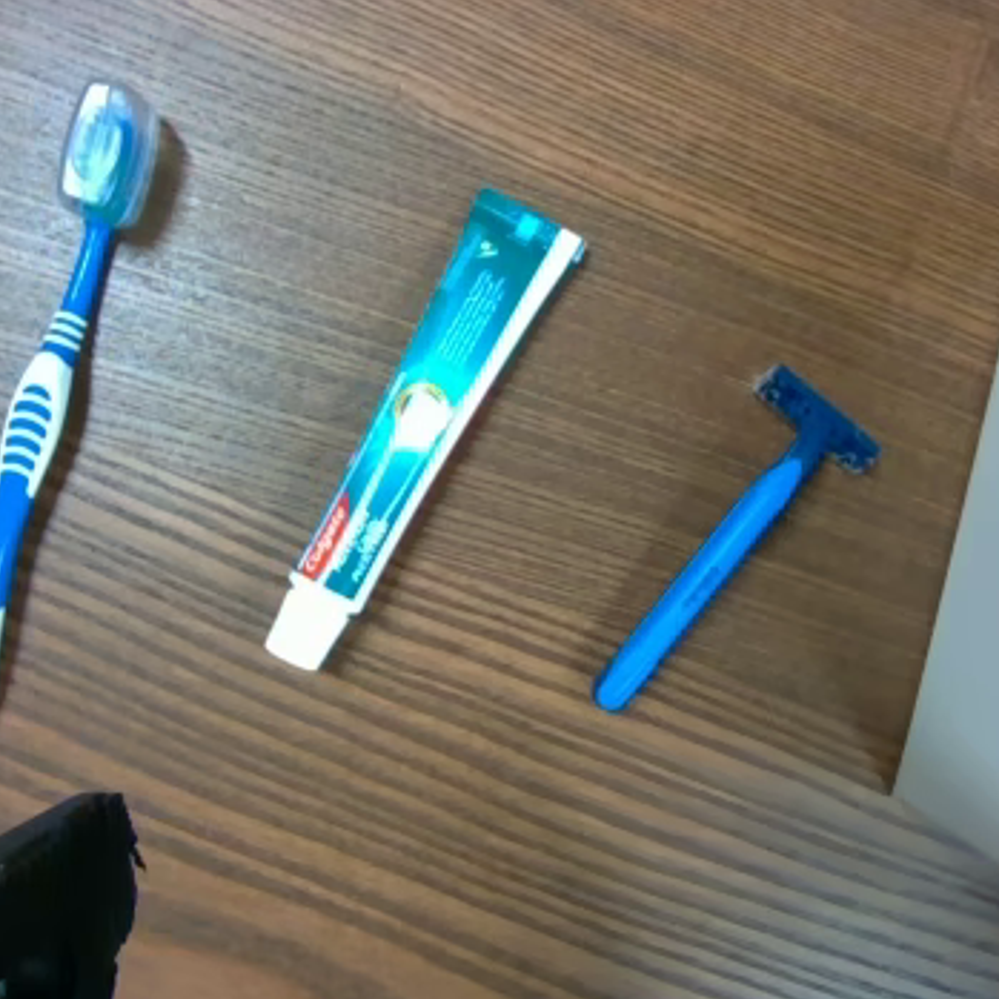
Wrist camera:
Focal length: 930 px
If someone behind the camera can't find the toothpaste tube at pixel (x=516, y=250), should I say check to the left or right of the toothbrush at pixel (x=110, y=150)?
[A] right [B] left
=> [A] right
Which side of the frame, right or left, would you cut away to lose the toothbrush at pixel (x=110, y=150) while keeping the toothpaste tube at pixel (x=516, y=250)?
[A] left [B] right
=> [A] left
